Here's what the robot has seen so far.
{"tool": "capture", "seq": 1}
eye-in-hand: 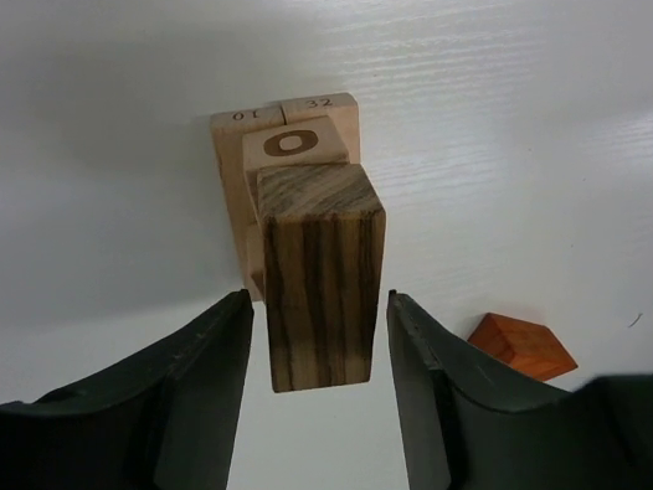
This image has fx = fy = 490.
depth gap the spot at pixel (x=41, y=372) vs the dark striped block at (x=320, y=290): 0.094 m
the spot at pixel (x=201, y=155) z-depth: 0.174 m
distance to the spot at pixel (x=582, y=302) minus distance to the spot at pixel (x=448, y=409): 0.183 m
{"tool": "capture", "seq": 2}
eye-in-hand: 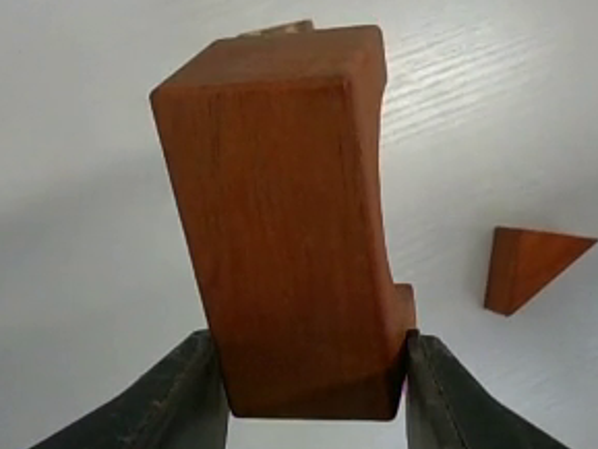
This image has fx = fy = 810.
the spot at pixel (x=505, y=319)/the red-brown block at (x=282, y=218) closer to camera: the red-brown block at (x=282, y=218)
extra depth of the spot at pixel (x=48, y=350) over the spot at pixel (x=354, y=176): 0.243 m
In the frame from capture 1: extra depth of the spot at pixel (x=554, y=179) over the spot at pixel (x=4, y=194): 0.034 m
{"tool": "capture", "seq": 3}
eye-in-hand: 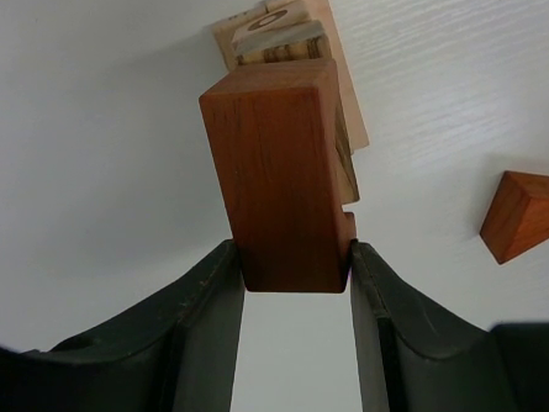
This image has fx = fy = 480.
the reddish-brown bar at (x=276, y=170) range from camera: 0.121 m
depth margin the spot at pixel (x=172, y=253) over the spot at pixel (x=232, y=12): 0.064 m
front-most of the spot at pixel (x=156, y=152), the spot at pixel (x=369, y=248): the spot at pixel (x=369, y=248)
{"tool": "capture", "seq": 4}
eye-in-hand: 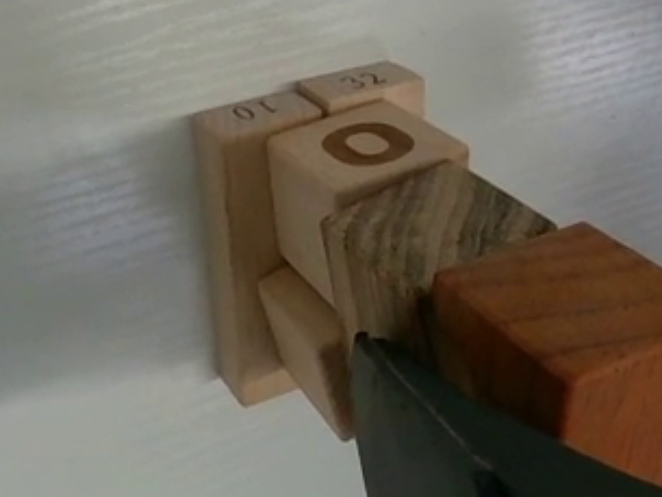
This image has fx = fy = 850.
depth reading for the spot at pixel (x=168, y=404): 0.215 m
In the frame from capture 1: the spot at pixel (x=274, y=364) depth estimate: 0.133 m
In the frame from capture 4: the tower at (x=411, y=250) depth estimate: 0.142 m
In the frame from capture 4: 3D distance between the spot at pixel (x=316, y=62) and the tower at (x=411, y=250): 0.067 m
